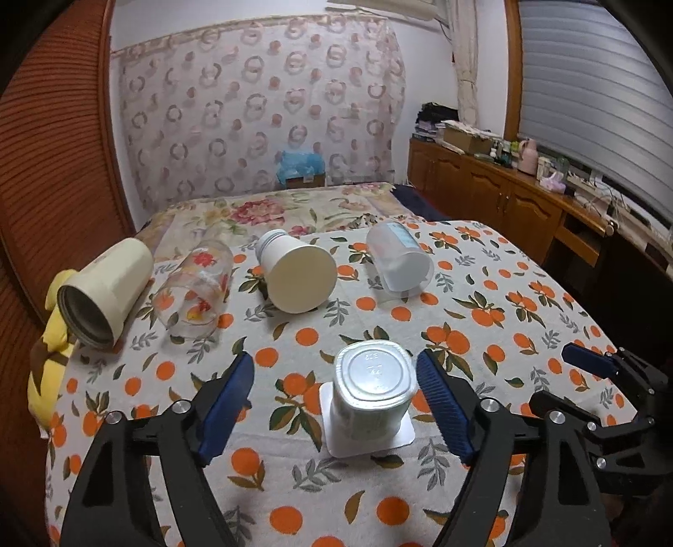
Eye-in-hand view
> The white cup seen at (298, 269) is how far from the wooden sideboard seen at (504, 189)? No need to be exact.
About 59 inches apart.
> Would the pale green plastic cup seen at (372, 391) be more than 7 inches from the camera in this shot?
no
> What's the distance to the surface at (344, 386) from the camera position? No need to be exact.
The camera is 5 inches from the surface at (344, 386).
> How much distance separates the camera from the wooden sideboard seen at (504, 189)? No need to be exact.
Estimated at 47 inches.
